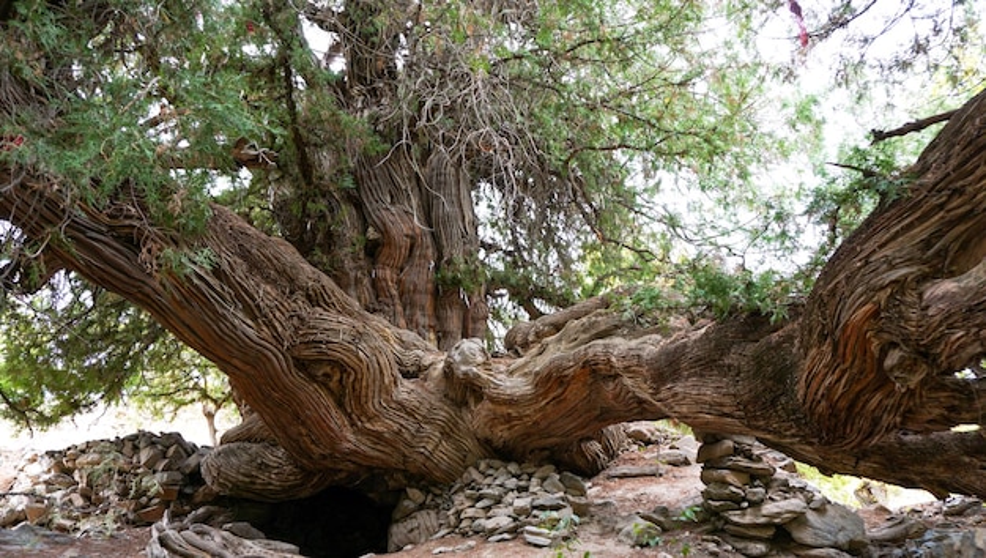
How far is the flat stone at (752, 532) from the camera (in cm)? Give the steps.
Opposite edges: (722, 528), (776, 530)
Actual size: about 36.8 cm
Apparent size = sqrt((776 - 722)^2 + (530 - 528)^2) = 54 px
Focal length: about 710 px
Depth = focal length * actual size / apparent size = 710 * 36.8 / 54 = 483.9 cm
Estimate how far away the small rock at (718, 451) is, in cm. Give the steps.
Opposite edges: (697, 456), (734, 445)
Actual size: about 30.4 cm
Apparent size = sqrt((734 - 697)^2 + (456 - 445)^2) = 39 px
Depth = focal length * actual size / apparent size = 710 * 30.4 / 39 = 553.4 cm
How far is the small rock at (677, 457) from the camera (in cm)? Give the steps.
Opposite edges: (658, 457), (690, 457)
Actual size: about 33.4 cm
Apparent size = 690 - 658 = 32 px
Depth = focal length * actual size / apparent size = 710 * 33.4 / 32 = 741.1 cm
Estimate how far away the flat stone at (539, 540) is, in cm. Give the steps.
Opposite edges: (523, 537), (552, 544)
Actual size: about 21.2 cm
Apparent size = sqrt((552 - 523)^2 + (544 - 537)^2) = 30 px
Depth = focal length * actual size / apparent size = 710 * 21.2 / 30 = 501.7 cm
